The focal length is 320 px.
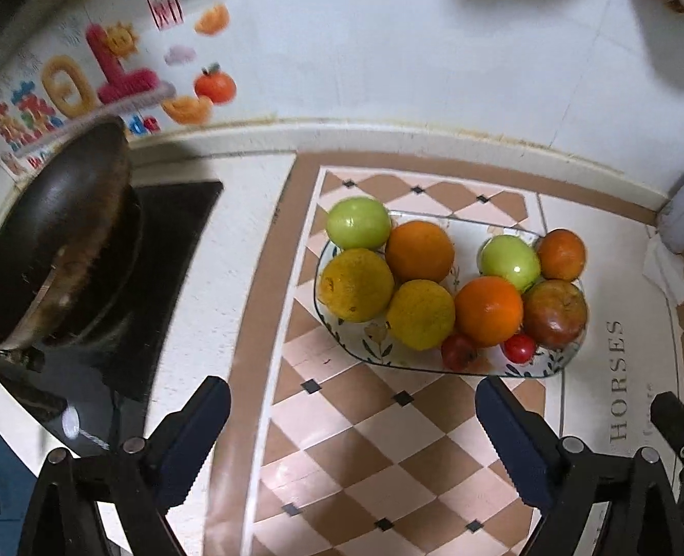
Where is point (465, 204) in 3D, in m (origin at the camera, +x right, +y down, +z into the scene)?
(0.146, -0.088, 0.348)

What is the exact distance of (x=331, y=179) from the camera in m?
0.379

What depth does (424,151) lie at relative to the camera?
0.377 meters

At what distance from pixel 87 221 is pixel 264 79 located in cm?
25.6

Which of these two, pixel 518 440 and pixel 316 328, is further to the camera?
pixel 316 328

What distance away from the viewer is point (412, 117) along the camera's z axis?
13.65 inches

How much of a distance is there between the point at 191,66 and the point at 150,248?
24.1 centimetres

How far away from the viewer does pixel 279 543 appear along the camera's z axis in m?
0.204

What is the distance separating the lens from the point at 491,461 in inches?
8.78

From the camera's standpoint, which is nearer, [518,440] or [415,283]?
[518,440]

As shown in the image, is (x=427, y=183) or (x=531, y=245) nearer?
(x=531, y=245)

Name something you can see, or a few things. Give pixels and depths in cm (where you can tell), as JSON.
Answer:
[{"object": "checked mat", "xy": [375, 453], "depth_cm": 23.9}, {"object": "dark pan", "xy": [57, 243]}]

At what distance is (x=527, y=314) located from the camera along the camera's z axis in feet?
0.783

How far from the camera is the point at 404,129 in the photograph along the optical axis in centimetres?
35.6

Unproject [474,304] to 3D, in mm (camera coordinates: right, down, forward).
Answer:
(105, 21, 234)

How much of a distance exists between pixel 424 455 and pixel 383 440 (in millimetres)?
39

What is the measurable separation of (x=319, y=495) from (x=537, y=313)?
245mm

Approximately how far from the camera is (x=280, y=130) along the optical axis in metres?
0.380
